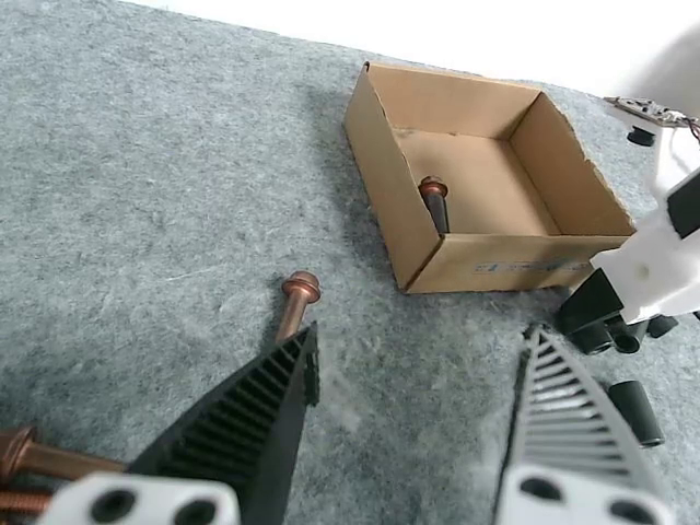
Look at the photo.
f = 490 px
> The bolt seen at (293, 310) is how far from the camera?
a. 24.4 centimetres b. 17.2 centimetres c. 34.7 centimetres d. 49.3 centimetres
a.
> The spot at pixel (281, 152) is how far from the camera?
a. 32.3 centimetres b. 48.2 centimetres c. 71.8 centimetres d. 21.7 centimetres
a.
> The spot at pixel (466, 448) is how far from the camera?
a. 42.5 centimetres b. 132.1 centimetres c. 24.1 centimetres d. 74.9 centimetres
c.
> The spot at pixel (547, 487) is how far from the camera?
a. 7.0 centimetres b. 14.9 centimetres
a.
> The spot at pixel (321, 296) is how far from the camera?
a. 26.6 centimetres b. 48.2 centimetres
a.
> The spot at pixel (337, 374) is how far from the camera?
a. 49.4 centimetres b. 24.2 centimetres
b.
